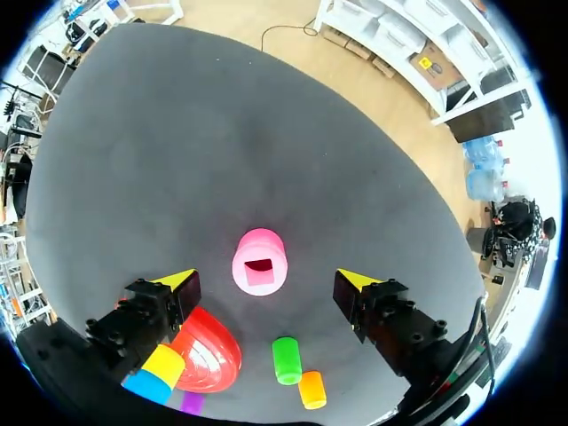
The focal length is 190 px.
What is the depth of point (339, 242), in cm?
16.4
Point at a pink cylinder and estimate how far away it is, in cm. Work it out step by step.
Location: (259, 261)
Opposite edges: (232, 262), (287, 262)
Size in pixels = 287 - 232 = 55 px
True size: about 3.3 cm
Depth = focal length * true size / size in pixels = 190 * 3.3 / 55 = 11.4 cm
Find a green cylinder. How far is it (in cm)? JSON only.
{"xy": [285, 346], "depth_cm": 15.7}
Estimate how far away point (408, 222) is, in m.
0.17
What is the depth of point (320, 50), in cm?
86.4
